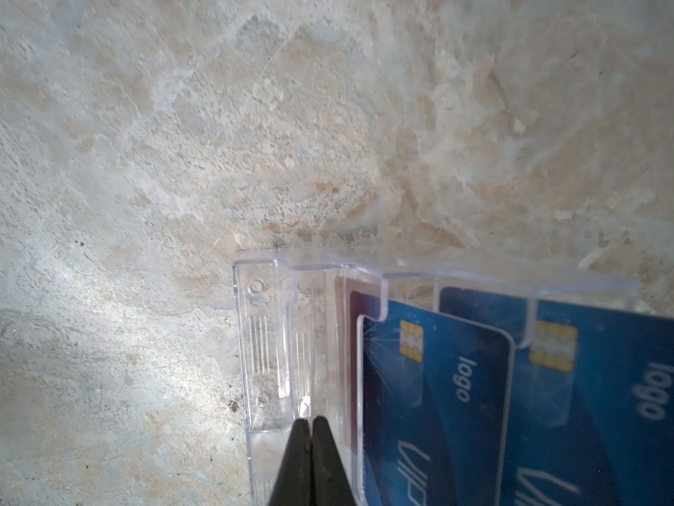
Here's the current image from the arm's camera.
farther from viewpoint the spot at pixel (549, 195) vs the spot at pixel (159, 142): The spot at pixel (549, 195)
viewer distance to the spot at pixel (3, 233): 122 millimeters
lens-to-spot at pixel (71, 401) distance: 136 millimeters
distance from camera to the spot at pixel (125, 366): 140 millimeters
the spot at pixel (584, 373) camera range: 73 millimeters
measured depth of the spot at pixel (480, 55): 159 millimeters
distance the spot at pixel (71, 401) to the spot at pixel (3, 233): 89 millimeters
